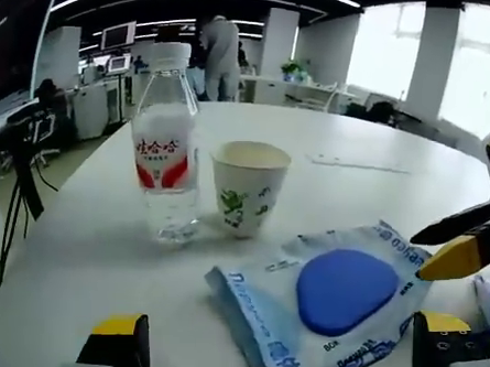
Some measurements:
Vertical direction in the photo, the blue disc to the paper cup: up.
To place the paper cup at the blue disc, the robot would have to move it horizontally to the right in the image.
